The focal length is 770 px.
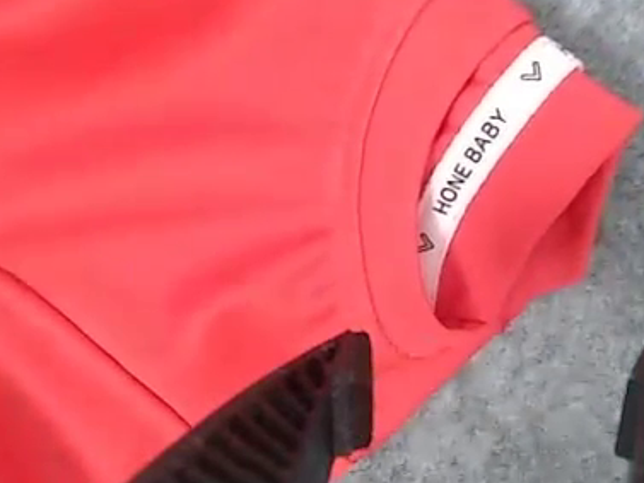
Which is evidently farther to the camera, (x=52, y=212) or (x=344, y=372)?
(x=52, y=212)

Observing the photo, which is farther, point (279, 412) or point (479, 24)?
point (479, 24)

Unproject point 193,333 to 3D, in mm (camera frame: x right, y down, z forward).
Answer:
(-32, 23, 201)

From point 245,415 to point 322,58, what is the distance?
98 millimetres

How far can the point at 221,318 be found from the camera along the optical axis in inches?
7.88

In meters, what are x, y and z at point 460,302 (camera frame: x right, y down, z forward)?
(0.034, 0.015, 0.185)

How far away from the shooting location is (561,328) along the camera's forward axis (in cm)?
20.0

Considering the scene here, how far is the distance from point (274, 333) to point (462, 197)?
6.1cm

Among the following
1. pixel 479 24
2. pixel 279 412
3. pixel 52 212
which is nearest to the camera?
pixel 279 412

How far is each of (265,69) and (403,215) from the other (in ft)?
0.153

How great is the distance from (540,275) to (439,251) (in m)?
0.028

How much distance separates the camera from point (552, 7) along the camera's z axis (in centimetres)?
17.9

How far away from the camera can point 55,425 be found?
0.679 ft

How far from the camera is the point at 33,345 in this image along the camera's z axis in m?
0.202

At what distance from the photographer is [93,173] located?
0.192m

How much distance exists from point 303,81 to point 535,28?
2.16 inches

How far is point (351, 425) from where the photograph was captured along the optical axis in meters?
0.122

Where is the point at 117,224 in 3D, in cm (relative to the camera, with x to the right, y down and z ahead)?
(-4.9, -0.4, 19.4)

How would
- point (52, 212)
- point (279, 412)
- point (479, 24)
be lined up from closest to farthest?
point (279, 412)
point (479, 24)
point (52, 212)

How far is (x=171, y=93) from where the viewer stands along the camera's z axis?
0.184 metres

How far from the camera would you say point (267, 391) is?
11.6cm

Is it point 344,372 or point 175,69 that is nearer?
point 344,372
